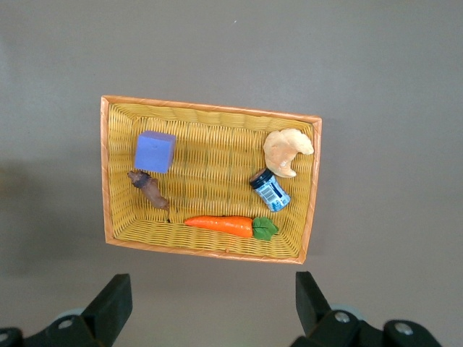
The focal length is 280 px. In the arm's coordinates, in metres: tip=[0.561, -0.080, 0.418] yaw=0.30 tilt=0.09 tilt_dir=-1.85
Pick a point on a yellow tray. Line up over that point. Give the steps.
Yellow tray: pixel (116, 108)
Where the gripper would land: (235, 165)
Gap right in the picture ~ -0.211 m
Gap up in the picture ~ 0.113 m
Picture right, in the arm's axes = (cos(yaw), sin(yaw)) = (cos(0.30), sin(0.30)) = (0.955, 0.296)
Picture up, in the arm's axes = (-sin(yaw), cos(yaw)) = (-0.296, 0.955)
Move = gap right * picture right + gap up * picture up = -0.211 * (0.955, 0.296) + 0.113 * (-0.296, 0.955) = (-0.235, 0.045) m
New position = tip + move = (0.561, -0.080) + (-0.235, 0.045) = (0.326, -0.035) m
Length of the move = sqrt((-0.235)**2 + 0.045**2) = 0.239 m
Lined up to begin with (within 0.02 m)? 0.239 >= 0.02, so no
